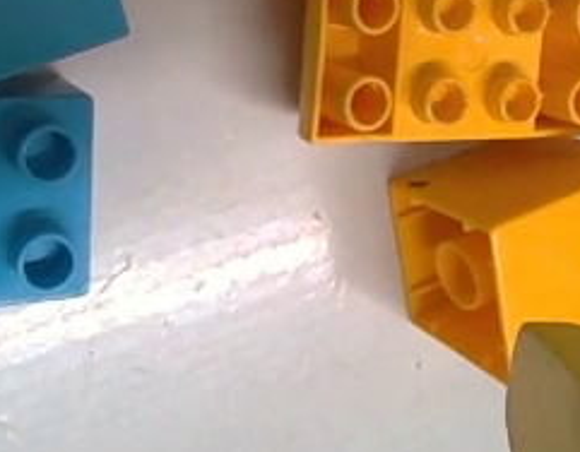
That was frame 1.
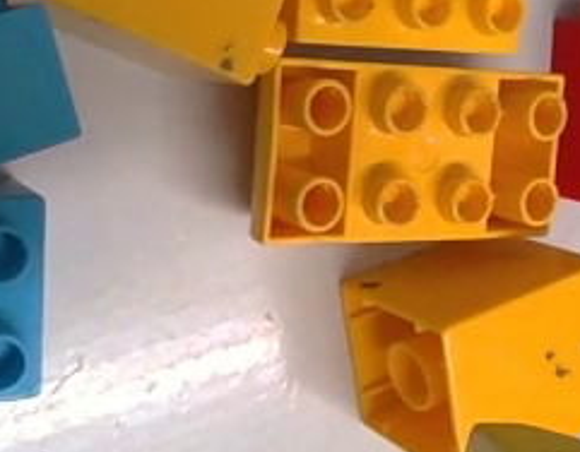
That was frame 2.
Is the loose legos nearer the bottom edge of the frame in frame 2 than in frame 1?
yes
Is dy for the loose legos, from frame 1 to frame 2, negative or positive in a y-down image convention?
positive
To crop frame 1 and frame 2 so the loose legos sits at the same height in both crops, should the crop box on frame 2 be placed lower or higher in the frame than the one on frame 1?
lower
